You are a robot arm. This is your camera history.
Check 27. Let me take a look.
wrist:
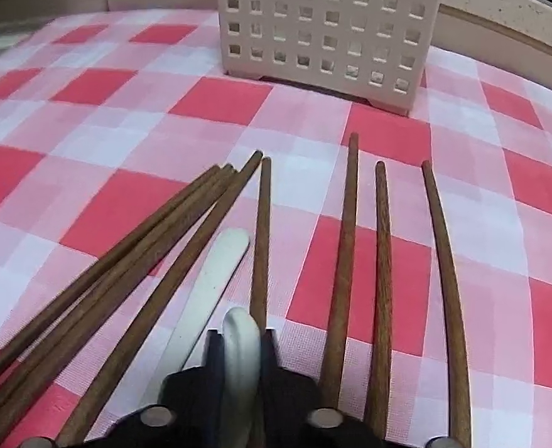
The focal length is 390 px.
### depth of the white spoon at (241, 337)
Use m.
0.13 meters

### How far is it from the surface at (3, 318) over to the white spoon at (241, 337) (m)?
0.11 meters

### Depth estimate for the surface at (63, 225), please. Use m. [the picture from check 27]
0.17 meters

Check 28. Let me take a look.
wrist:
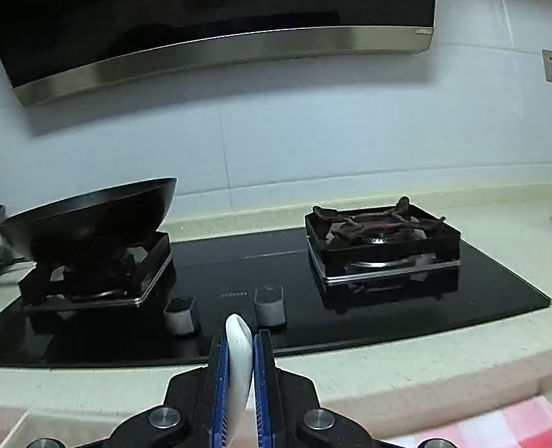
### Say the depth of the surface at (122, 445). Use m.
0.07 meters

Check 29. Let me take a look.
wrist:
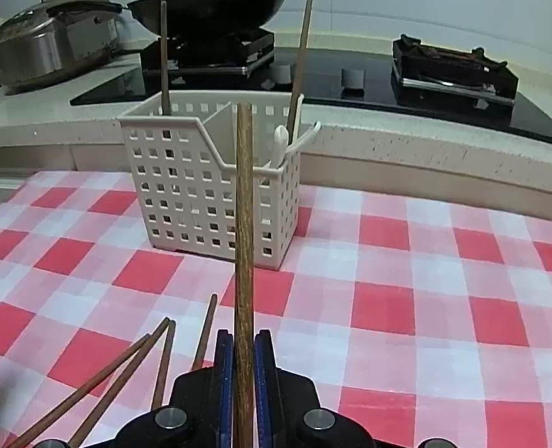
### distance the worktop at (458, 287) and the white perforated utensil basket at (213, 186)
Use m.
0.25 meters

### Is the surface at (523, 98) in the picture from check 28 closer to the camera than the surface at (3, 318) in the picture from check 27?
no

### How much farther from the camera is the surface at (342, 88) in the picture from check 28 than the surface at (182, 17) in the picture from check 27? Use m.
0.44 meters

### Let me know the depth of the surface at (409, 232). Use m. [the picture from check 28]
0.56 meters

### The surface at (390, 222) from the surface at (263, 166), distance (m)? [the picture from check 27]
0.07 meters

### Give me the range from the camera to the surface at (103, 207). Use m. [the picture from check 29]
0.47 meters

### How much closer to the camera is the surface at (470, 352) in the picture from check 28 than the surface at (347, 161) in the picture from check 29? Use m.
0.13 meters

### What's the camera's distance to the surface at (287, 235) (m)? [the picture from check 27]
0.17 meters

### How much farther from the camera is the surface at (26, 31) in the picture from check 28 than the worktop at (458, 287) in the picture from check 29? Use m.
0.24 meters

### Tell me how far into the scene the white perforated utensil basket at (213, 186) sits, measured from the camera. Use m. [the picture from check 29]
0.33 meters

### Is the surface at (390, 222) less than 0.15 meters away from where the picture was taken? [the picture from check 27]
no

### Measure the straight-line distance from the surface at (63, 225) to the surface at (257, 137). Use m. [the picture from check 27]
0.12 meters

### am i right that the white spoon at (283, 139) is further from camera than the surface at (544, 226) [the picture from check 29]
no

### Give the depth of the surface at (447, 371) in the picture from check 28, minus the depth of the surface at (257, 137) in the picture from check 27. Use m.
0.09 meters

